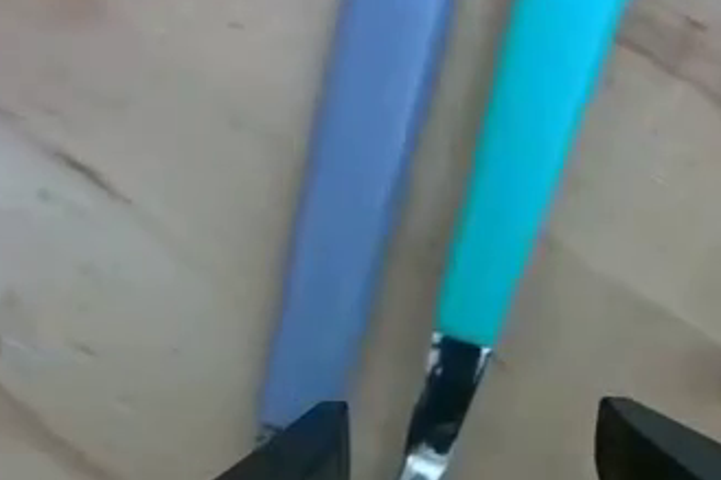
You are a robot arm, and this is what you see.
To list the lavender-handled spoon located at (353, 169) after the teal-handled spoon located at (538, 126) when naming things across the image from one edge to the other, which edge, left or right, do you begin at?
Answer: Right
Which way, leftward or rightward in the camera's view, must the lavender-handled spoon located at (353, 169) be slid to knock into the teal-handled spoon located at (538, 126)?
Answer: Rightward
